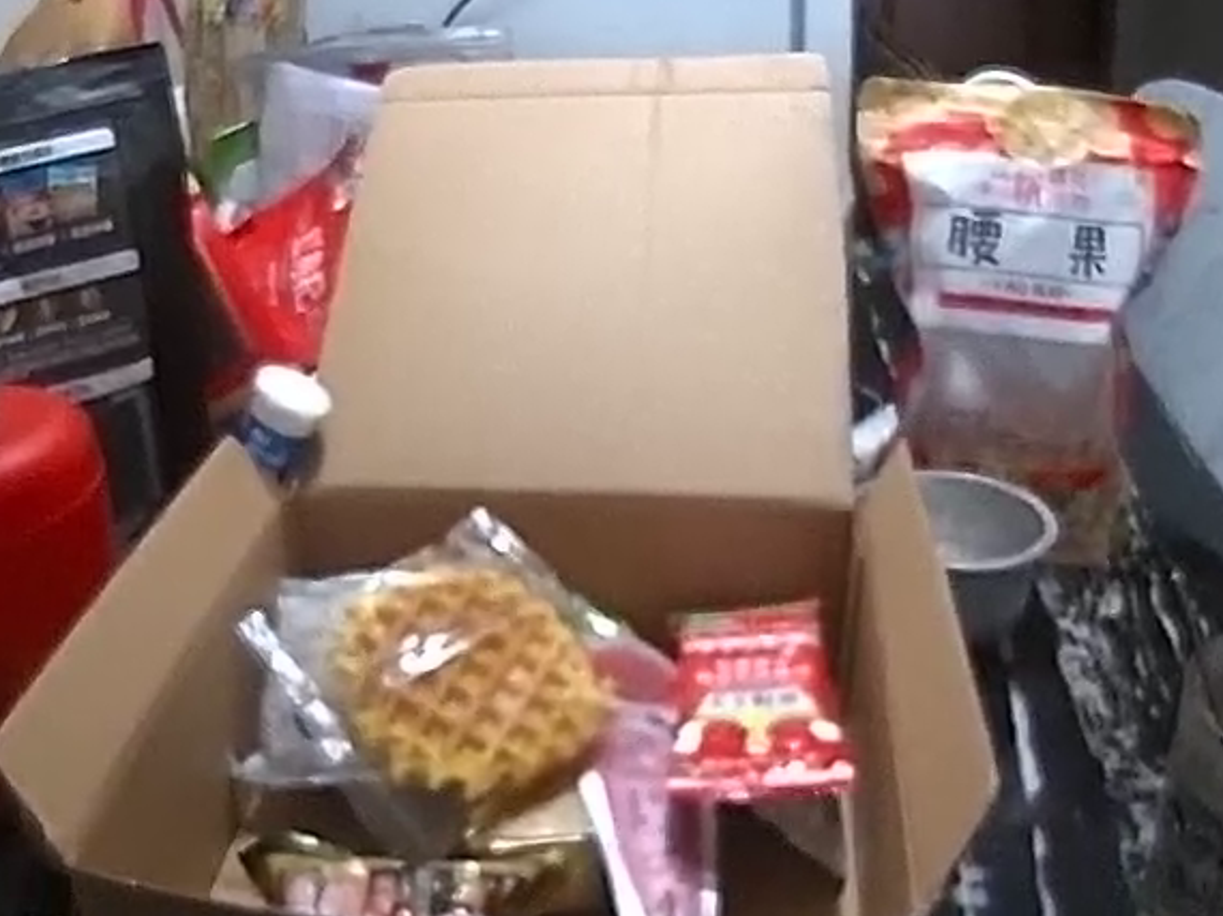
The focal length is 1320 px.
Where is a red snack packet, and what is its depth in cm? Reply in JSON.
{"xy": [760, 728], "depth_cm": 43.8}
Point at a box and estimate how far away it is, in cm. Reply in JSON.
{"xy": [593, 290], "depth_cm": 57.4}
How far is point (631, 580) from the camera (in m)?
0.545
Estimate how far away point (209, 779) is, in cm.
46.1
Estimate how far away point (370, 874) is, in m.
0.394
